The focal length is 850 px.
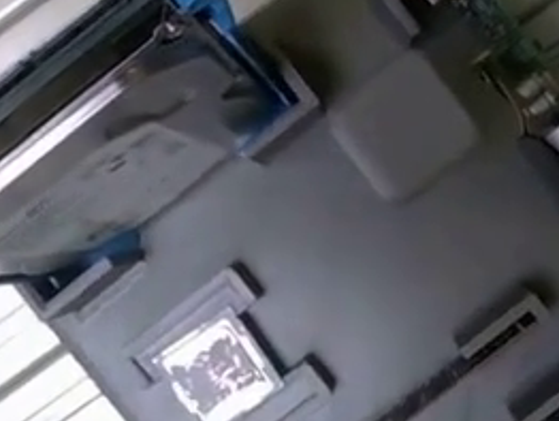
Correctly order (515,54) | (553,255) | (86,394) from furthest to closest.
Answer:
(86,394) > (553,255) > (515,54)

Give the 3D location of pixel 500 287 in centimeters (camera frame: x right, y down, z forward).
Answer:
(8.7, 3.0, 32.5)

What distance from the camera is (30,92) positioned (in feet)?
0.629

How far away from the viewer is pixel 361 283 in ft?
1.087

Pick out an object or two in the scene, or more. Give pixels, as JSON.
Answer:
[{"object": "grey parts tray", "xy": [393, 206]}]

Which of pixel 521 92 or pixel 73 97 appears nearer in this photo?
pixel 73 97

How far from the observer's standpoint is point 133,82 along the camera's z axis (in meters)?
0.193

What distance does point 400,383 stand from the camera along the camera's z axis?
0.330m

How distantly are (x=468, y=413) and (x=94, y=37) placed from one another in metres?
0.215

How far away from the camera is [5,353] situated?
0.355m

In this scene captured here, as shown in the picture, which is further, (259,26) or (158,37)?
(259,26)

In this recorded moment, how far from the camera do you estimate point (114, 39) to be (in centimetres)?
18.9

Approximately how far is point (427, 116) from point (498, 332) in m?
0.139

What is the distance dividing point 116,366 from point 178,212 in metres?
0.066

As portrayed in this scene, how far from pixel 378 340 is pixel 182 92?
0.494ft

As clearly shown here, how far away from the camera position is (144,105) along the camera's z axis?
0.211m

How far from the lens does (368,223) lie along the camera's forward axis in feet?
1.085

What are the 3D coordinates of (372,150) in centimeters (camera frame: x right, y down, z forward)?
(2.2, -1.4, 19.5)
